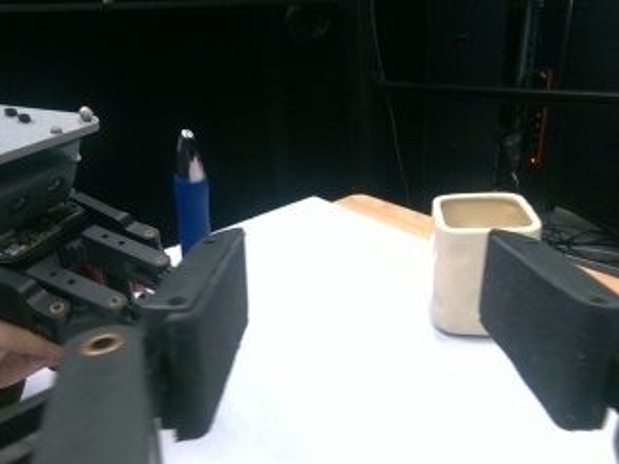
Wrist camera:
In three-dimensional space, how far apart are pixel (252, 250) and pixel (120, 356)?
It's about 49.9 centimeters.
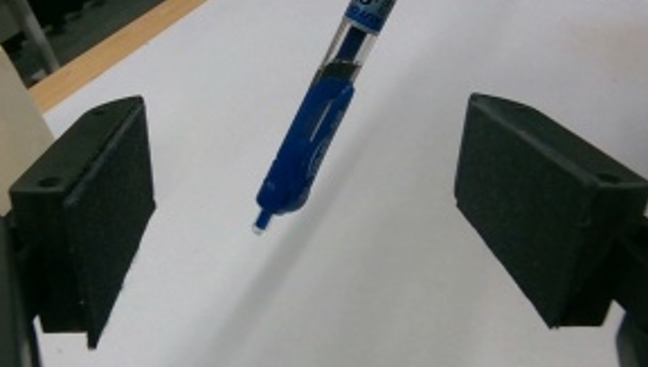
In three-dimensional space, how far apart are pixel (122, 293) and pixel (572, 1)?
It's about 43.2 centimeters.
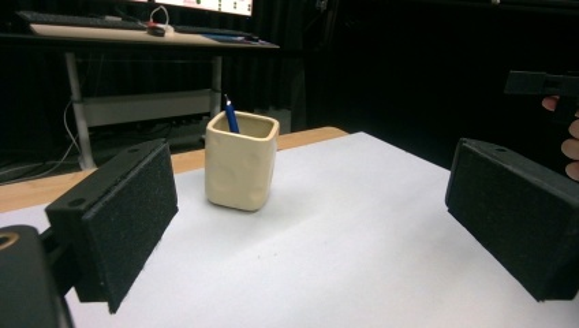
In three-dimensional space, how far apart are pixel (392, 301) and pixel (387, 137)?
It's about 108.5 centimeters.
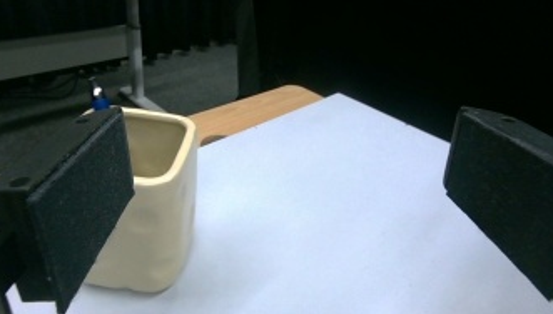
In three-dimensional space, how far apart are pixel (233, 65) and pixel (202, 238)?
It's about 221.0 centimeters.
